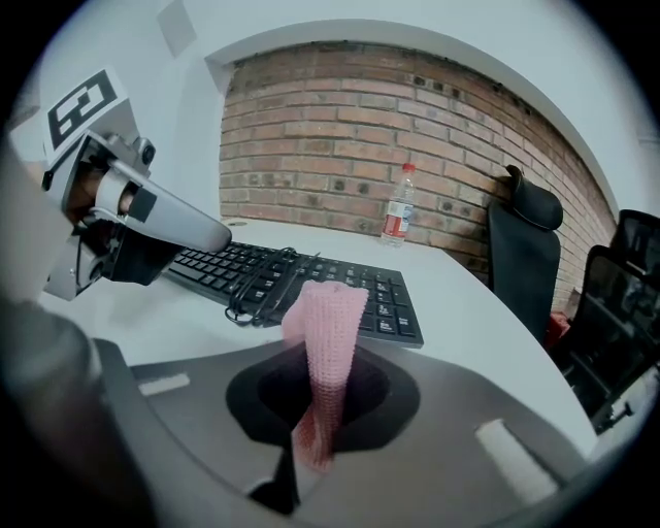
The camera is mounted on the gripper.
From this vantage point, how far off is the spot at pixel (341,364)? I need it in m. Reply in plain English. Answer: Looks like 0.076 m.
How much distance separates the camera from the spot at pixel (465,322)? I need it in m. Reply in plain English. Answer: Maybe 0.164 m.
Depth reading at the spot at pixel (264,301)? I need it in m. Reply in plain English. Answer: It's about 0.138 m away.
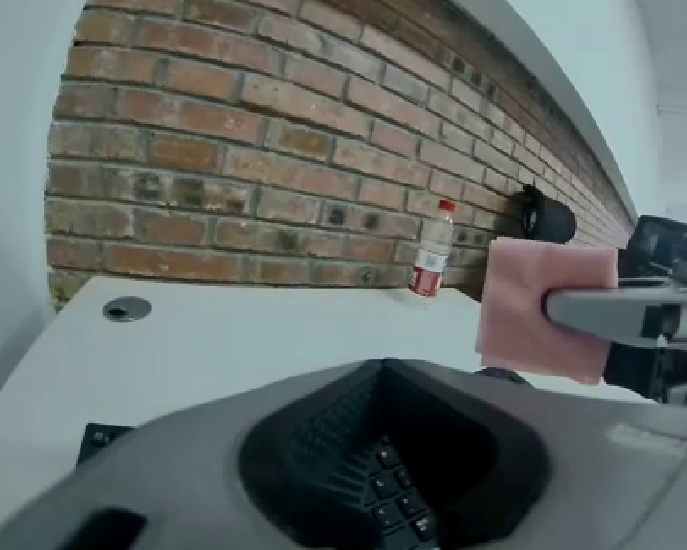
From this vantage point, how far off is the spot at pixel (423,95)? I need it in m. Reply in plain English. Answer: Looks like 0.444 m.
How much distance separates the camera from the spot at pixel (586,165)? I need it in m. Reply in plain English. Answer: Maybe 0.871 m.
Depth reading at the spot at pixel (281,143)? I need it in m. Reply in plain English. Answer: It's about 0.389 m away.
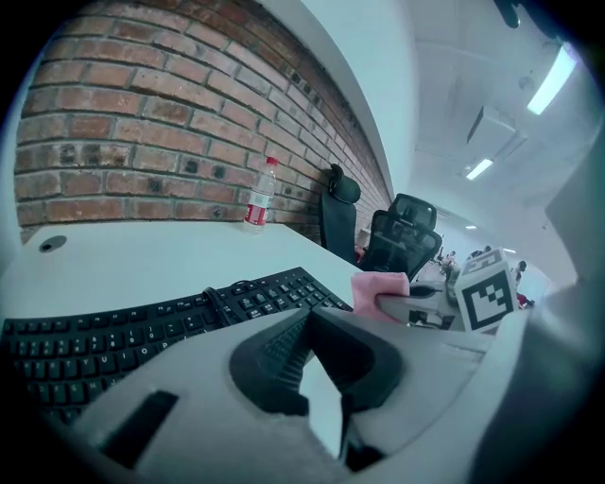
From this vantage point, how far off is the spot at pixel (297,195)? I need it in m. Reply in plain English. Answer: Looks like 0.641 m.
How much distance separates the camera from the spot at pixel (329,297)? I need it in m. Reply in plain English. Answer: Maybe 0.220 m.
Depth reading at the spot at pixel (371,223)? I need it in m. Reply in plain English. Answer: It's about 1.056 m away.
